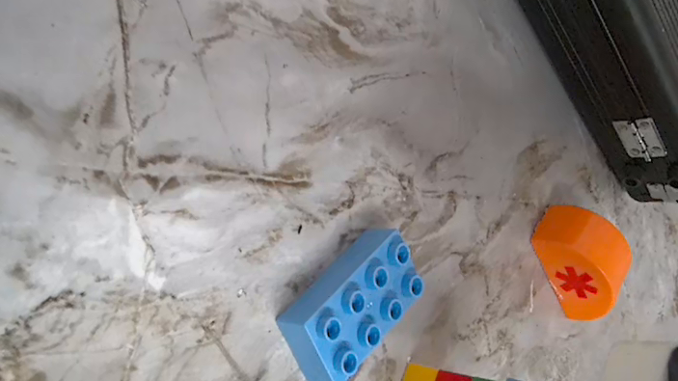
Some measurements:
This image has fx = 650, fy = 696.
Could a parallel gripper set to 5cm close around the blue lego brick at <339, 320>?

Yes.

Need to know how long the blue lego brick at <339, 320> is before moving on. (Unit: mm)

65mm.

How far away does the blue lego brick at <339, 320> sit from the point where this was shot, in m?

0.26m.

